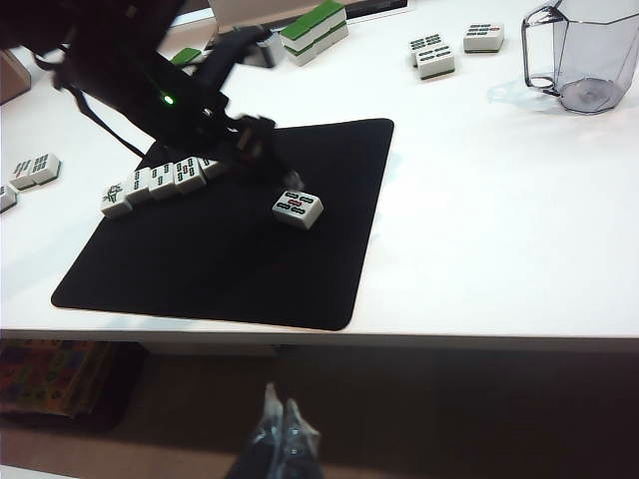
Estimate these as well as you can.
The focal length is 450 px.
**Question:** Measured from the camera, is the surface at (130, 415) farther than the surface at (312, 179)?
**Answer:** Yes

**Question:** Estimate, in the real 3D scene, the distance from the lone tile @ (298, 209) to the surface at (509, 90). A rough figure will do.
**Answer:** 0.29 metres

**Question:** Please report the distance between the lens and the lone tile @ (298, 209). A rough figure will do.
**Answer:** 0.47 metres

